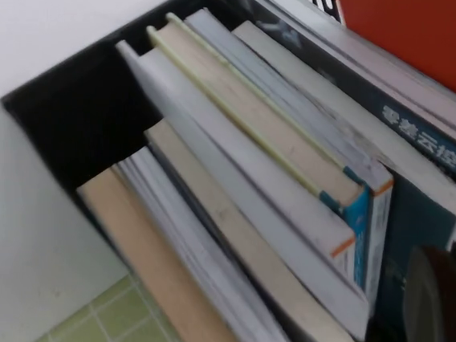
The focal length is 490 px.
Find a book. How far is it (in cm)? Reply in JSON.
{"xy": [115, 204], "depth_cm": 31.4}
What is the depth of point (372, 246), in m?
0.295
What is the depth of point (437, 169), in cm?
22.6
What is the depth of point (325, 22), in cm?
26.6
